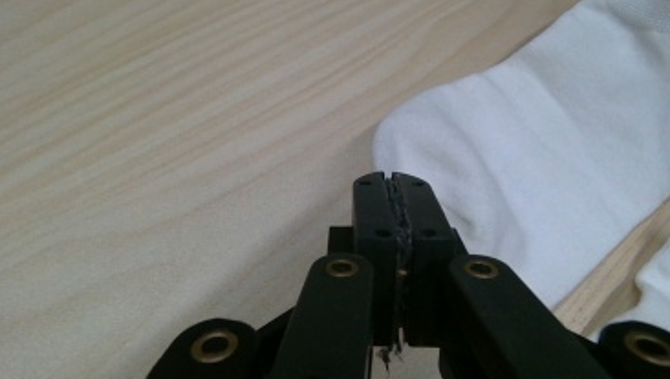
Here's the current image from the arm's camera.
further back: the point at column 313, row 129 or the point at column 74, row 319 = the point at column 313, row 129
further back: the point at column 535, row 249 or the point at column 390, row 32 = the point at column 390, row 32
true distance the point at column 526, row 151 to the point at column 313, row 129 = 8 cm
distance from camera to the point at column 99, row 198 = 13 cm
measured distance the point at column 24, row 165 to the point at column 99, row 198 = 3 cm
